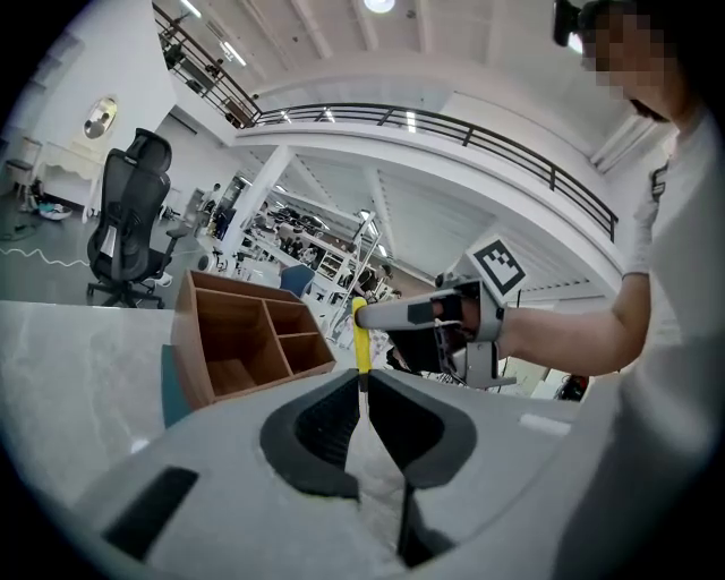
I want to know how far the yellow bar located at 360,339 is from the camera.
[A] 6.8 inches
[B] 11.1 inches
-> [A] 6.8 inches
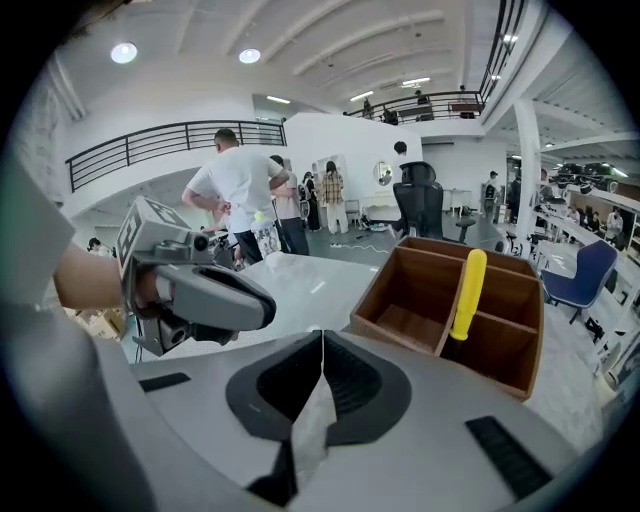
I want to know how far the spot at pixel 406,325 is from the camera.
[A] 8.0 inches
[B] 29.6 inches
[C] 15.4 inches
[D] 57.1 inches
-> [A] 8.0 inches
